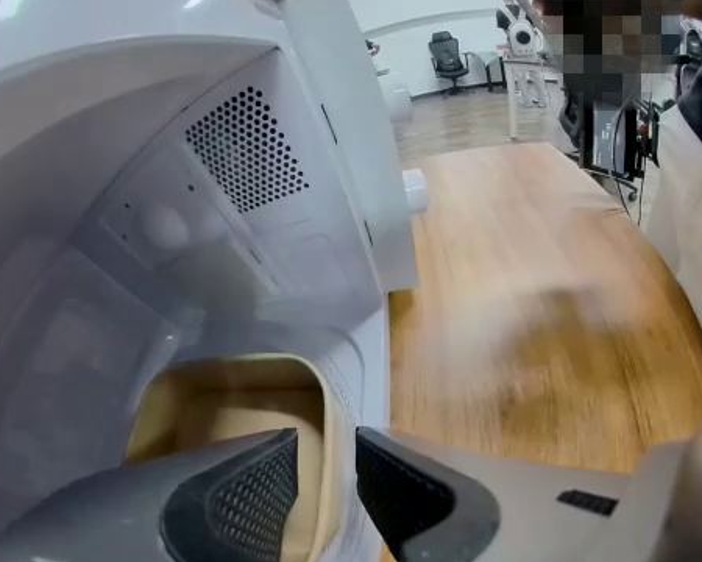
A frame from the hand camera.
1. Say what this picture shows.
A gripper with two dark textured fingertips is at the opening of a white appliance that looks like a microwave, with a tan container inside, next to a wooden tabletop.
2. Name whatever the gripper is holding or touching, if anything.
Possibly the tan container's rim
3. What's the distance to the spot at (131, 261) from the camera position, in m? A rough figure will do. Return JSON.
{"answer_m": 0.17}
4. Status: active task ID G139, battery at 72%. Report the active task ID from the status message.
The active task ID is G139.
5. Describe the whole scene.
In the foreground, a two-fingered gripper is by the open cavity of a white appliance with a panel of small round holes, and a tan container sits inside. A wooden tabletop stretches away to the right, with a blurred patch on it. Behind it is a room with a black office chair, a white stand and other equipment.
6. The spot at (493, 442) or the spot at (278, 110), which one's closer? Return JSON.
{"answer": "spot at (278, 110)"}
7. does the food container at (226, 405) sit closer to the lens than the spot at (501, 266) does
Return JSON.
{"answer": true}
